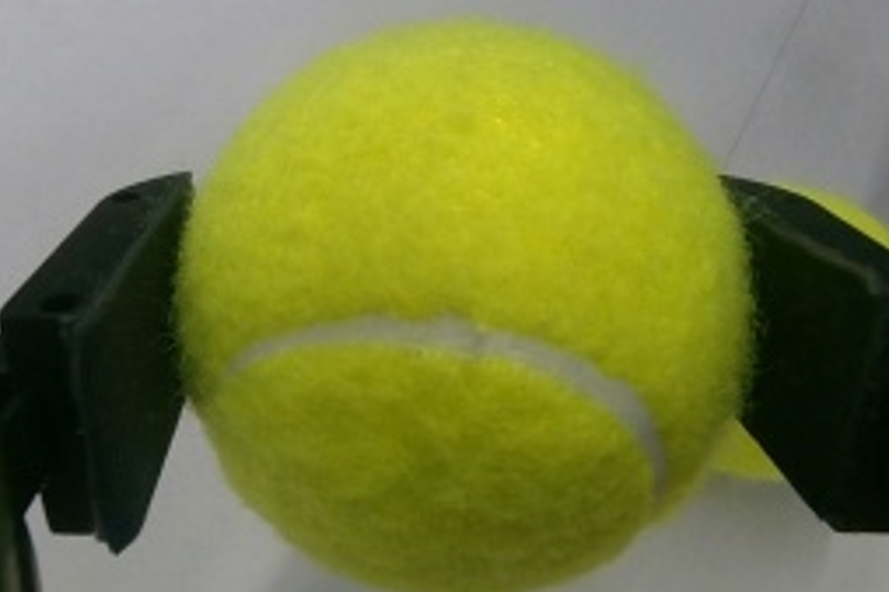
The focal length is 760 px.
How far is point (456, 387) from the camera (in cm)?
7.2
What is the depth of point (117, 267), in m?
0.084
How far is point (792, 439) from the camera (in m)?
0.092
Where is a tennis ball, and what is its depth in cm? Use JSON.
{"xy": [463, 274], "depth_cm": 7.1}
